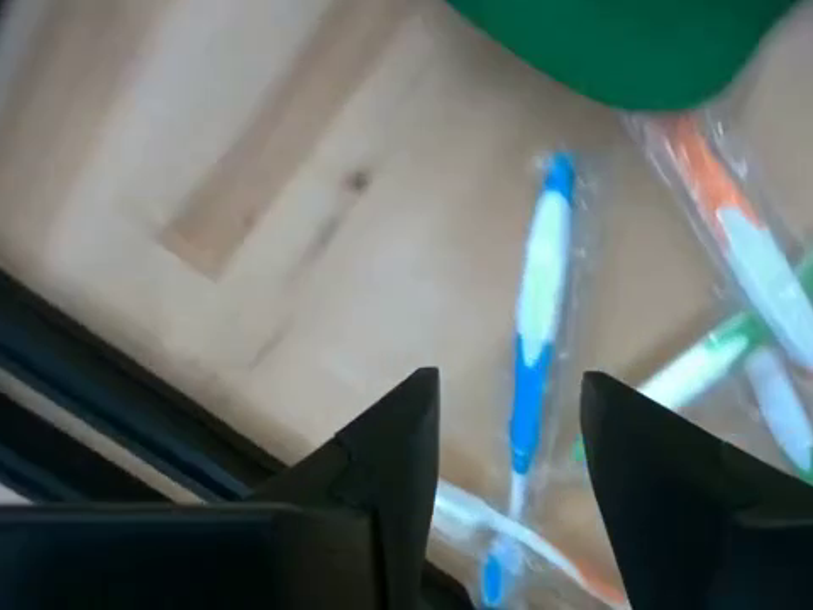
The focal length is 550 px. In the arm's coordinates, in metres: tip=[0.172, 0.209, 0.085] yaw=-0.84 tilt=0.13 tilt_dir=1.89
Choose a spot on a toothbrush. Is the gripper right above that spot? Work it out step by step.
Toothbrush: at (546, 273)
Spot straight below the gripper: (524, 300)
Error right in the image ≈ 0.007 m
Error up in the image ≈ 0.010 m
Image right, in the arm's axes = (cos(yaw), sin(yaw)) = (cos(-0.84), sin(-0.84)) = (0.667, -0.745)
Image up, in the arm's axes = (-sin(yaw), cos(yaw)) = (0.745, 0.667)
Move = error right · image right + error up · image up = 0.007 · (0.667, -0.745) + 0.010 · (0.745, 0.667) = (0.012, 0.001) m
Target = tip + move = (0.172, 0.209) + (0.012, 0.001) = (0.184, 0.210) m
Distance to move = √(0.012² + 0.001²) = 0.012 m
Lined up (within 0.02 m)? 0.012 < 0.02, so yes
